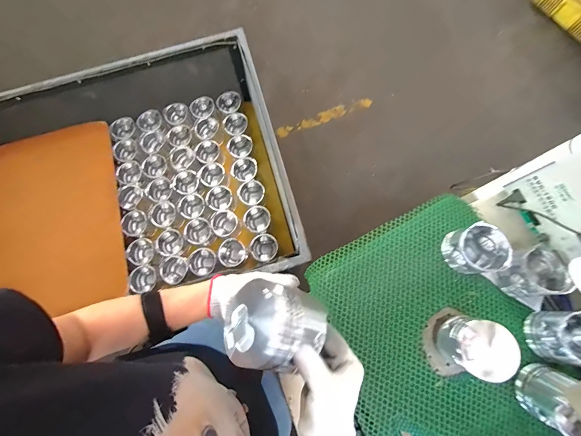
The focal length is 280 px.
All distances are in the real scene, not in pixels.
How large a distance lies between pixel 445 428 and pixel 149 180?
1.043 m

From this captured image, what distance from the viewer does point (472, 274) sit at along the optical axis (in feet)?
1.933

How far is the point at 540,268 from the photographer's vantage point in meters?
0.577

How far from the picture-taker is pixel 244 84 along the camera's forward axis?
1.053 meters

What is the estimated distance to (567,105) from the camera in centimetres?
161.6

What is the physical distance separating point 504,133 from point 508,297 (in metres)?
1.674

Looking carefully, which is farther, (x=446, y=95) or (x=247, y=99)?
(x=446, y=95)

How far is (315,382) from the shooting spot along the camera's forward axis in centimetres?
29.5

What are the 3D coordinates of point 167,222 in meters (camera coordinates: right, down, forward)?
(-0.422, 0.011, 0.962)

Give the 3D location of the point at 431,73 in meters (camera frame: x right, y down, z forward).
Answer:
(0.928, -0.957, 1.844)

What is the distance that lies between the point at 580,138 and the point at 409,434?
748 mm

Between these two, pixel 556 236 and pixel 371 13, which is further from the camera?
pixel 371 13

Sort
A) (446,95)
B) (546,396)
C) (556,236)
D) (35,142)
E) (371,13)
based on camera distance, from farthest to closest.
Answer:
(446,95)
(371,13)
(35,142)
(556,236)
(546,396)

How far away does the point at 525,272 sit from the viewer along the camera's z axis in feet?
1.807

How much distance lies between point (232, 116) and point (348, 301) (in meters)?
0.774

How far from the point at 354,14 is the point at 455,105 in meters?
0.884

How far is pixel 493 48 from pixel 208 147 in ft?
5.995

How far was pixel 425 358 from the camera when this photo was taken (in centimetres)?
56.0

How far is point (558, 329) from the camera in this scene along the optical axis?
0.510 metres

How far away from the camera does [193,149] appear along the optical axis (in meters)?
1.002

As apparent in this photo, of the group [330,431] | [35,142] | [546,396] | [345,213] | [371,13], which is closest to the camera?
[330,431]

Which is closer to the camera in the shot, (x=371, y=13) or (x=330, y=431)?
(x=330, y=431)

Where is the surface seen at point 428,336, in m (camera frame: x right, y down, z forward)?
(0.276, 0.235, 0.584)
